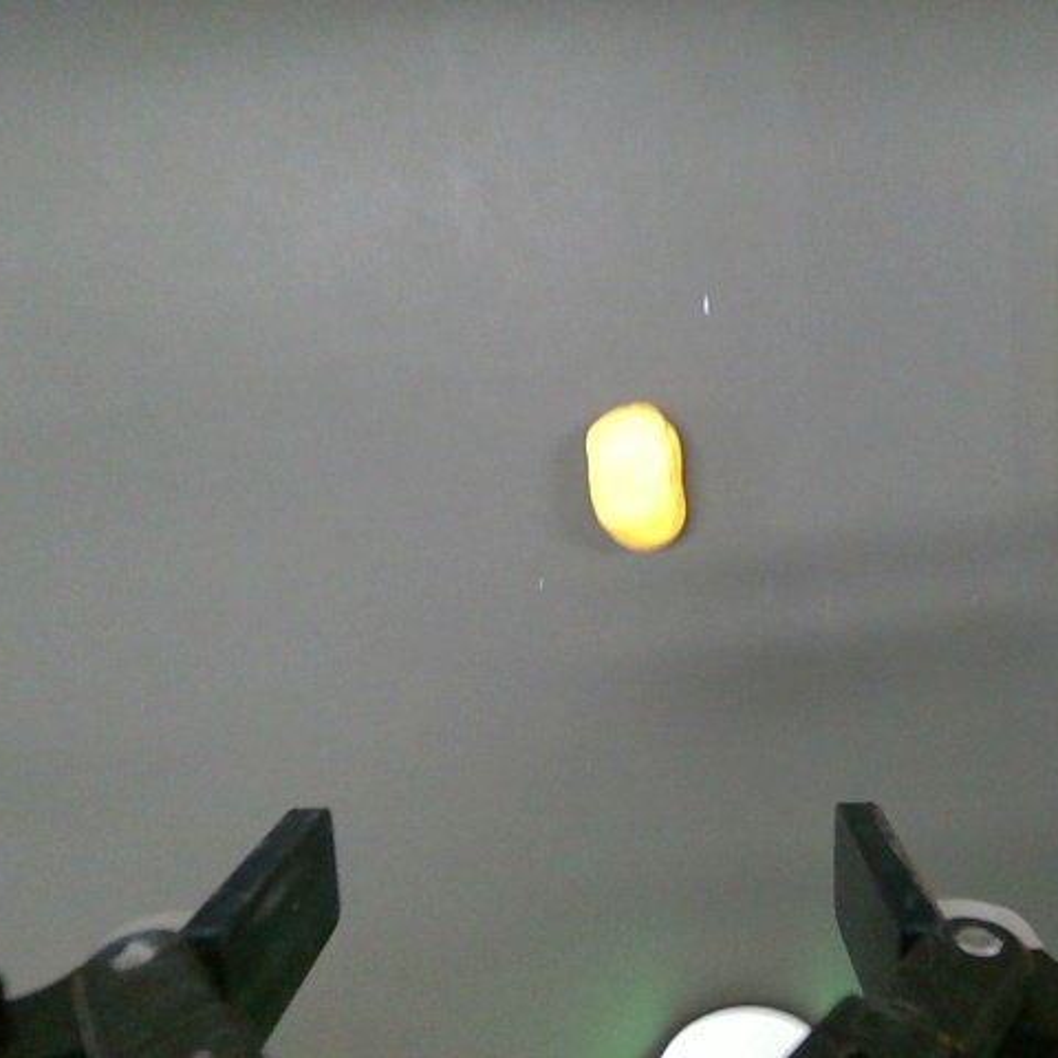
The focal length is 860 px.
Input: Please tell me the depth of the potato as seen from the camera.
Output: 545 millimetres.
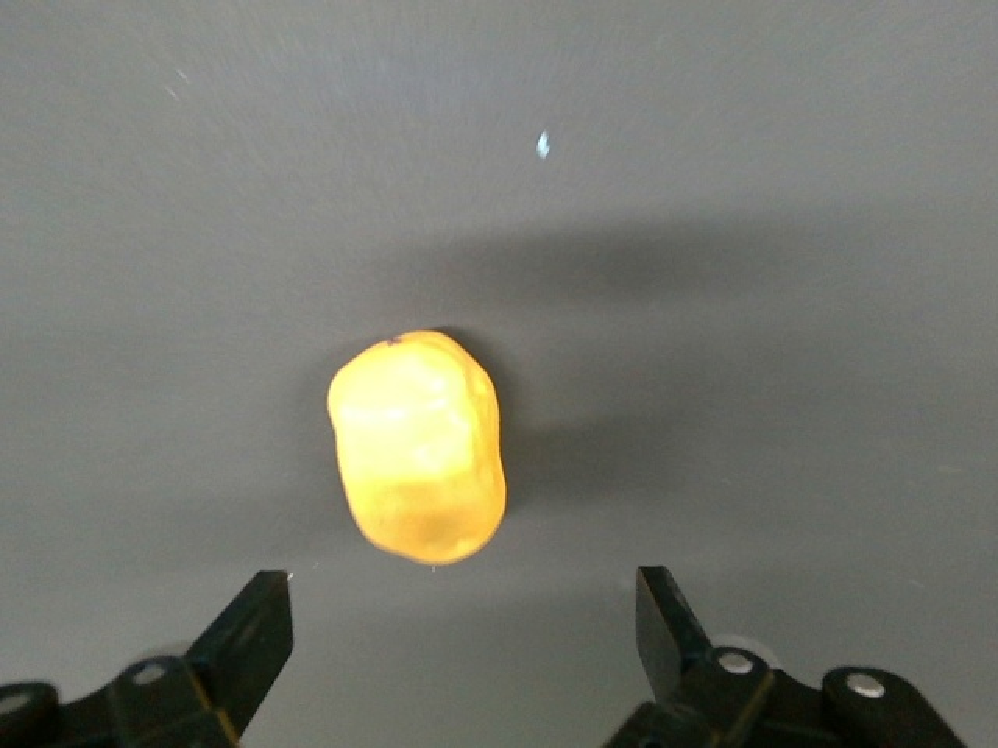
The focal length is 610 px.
Input: Please tell me the depth of the potato as seen from the camera.
Output: 213 millimetres.
